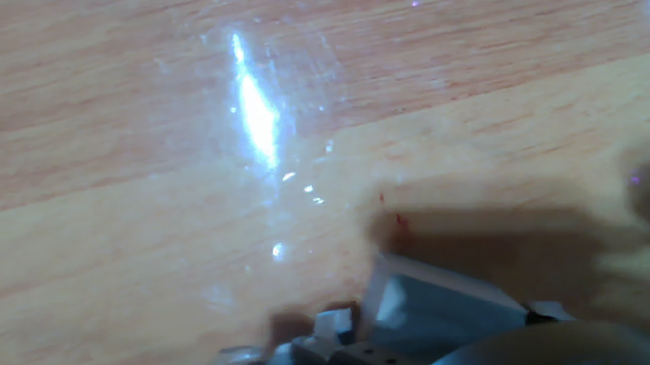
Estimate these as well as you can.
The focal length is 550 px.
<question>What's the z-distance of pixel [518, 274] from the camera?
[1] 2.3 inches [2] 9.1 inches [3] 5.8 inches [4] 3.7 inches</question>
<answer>2</answer>
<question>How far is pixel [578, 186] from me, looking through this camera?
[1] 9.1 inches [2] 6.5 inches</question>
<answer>1</answer>
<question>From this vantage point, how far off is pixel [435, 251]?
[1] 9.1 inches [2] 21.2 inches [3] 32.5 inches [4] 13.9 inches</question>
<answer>1</answer>
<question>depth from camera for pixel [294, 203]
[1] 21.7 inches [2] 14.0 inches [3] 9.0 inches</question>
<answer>3</answer>
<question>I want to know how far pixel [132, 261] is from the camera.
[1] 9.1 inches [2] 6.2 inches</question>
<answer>1</answer>
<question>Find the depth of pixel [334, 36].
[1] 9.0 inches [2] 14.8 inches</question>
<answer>1</answer>
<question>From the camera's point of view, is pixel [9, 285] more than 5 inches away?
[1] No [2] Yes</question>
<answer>2</answer>
